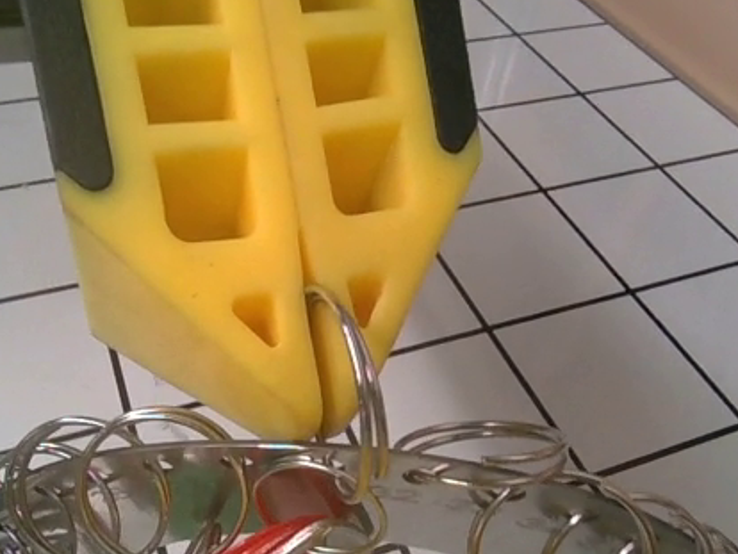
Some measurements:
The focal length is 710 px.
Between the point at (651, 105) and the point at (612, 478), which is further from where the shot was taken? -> the point at (651, 105)
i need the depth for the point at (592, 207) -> ~0.492 m
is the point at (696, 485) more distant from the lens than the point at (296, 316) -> yes
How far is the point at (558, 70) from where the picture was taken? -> ~0.623 m
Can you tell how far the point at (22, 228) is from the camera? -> ~0.413 m
